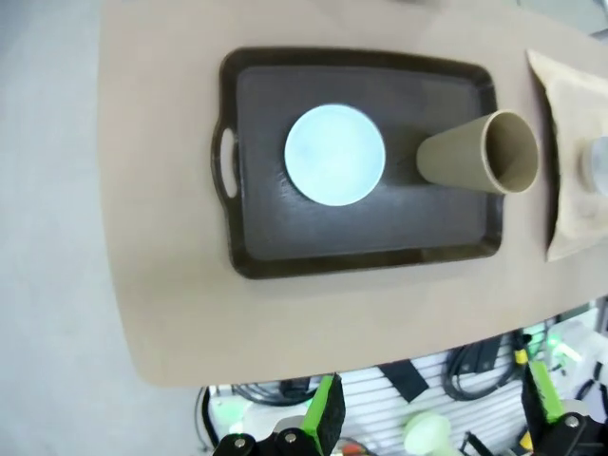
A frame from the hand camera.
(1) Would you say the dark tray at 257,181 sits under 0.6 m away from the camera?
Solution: Yes.
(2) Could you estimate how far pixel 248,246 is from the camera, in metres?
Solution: 0.345 m.
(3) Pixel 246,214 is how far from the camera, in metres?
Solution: 0.340 m.
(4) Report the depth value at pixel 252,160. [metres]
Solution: 0.333 m.
